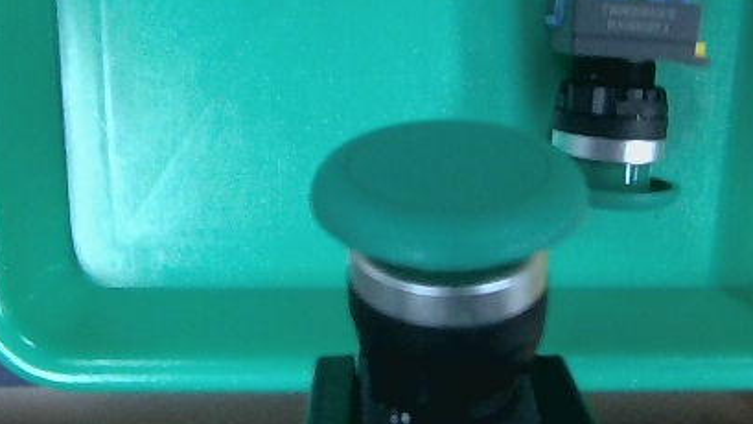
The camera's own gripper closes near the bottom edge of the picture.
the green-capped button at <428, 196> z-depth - 4.9 inches
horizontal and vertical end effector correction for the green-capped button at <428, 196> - left by 0.2 inches / up by 1.9 inches
